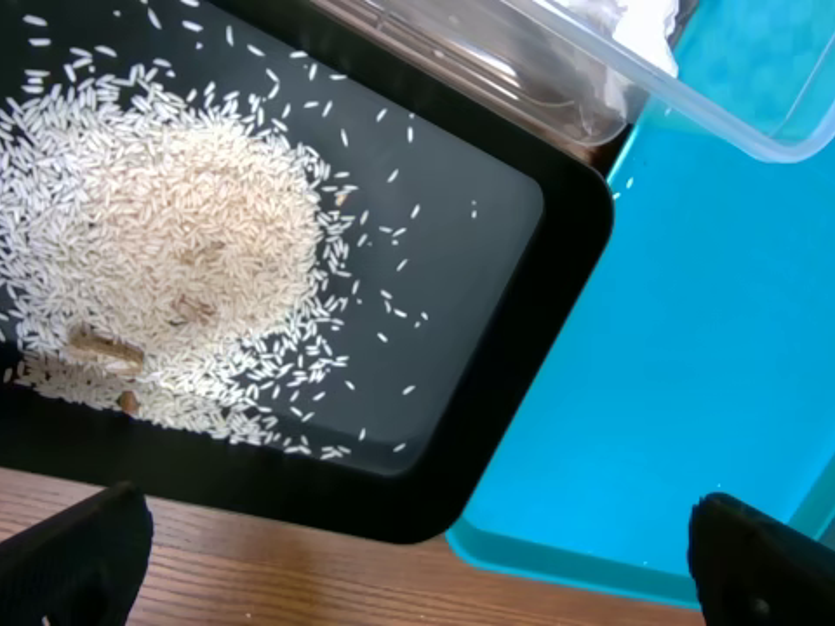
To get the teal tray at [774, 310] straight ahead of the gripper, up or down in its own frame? Shift down.
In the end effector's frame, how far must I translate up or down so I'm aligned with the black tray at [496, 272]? It's 0.030 metres down in the gripper's frame.
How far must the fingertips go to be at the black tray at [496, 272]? 0.189 metres from the fingertips.
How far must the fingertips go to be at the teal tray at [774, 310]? 0.322 metres from the fingertips.
